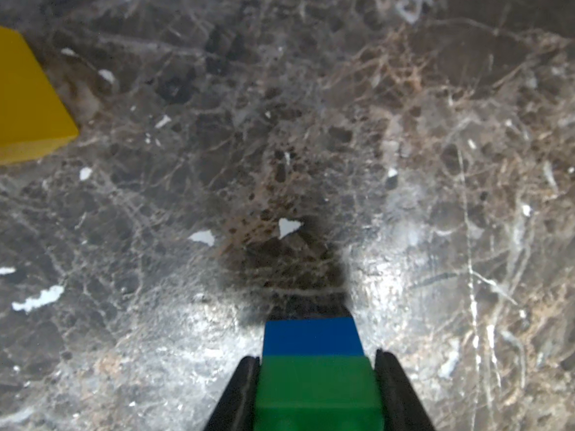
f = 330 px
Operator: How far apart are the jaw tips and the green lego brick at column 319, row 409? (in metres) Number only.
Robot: 0.024
